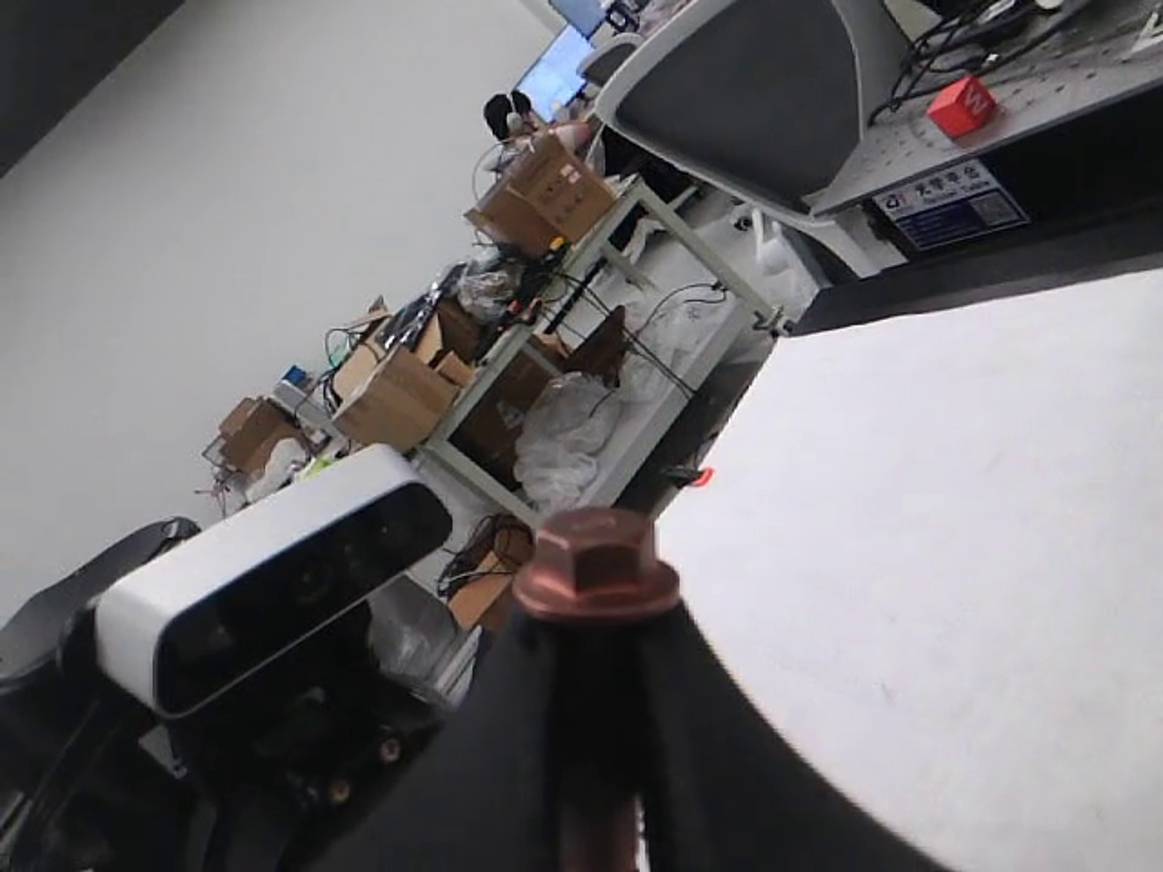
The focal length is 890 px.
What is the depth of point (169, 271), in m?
3.412
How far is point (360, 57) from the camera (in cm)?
360.8
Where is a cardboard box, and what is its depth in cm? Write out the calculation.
Pixel: (547, 198)
Edge pixels: (509, 242), (582, 163)
Size in the image = √((582 - 509)² + (242 - 163)²) = 108 px
True size ≈ 26.7 cm
Depth = focal length × true size / size in the image = 890 × 26.7 / 108 = 220.0 cm
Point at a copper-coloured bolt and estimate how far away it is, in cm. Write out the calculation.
Pixel: (595, 571)
Edge pixels: (596, 507), (596, 622)
Size in the image = 622 - 507 = 115 px
True size ≈ 1.4 cm
Depth = focal length × true size / size in the image = 890 × 1.4 / 115 = 10.8 cm
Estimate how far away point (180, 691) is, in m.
0.204
